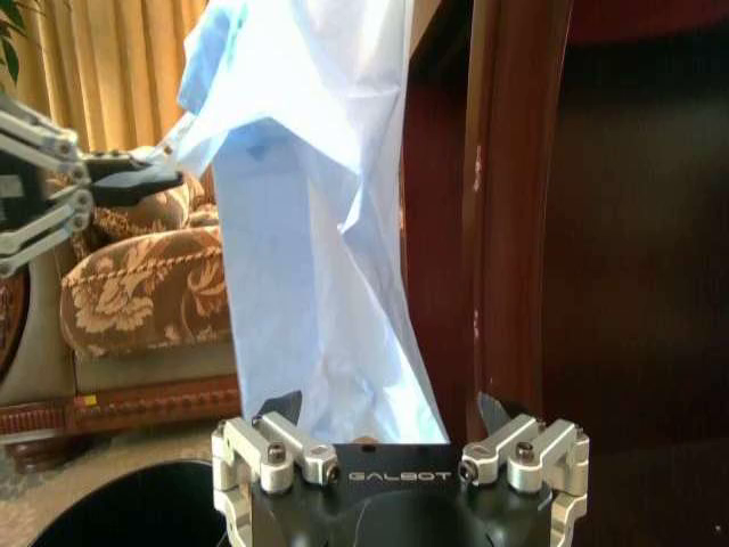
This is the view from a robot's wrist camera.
In the real scene, pixel (x=173, y=75) and pixel (x=539, y=25) are separated by 2.64 metres, point to point.
As the crow flies, pixel (x=115, y=127) to pixel (x=451, y=303) is 2.55 metres.
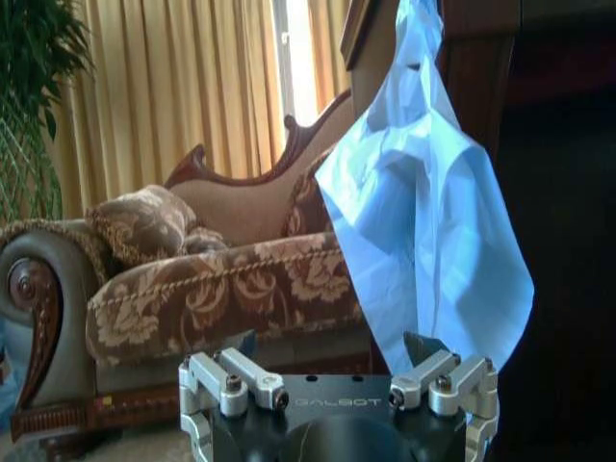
In the real scene, pixel (x=31, y=56) and pixel (x=311, y=89) are separated by 1.85 metres, point to point.
As the crow flies, pixel (x=205, y=137) to pixel (x=79, y=320) is 1.72 metres.
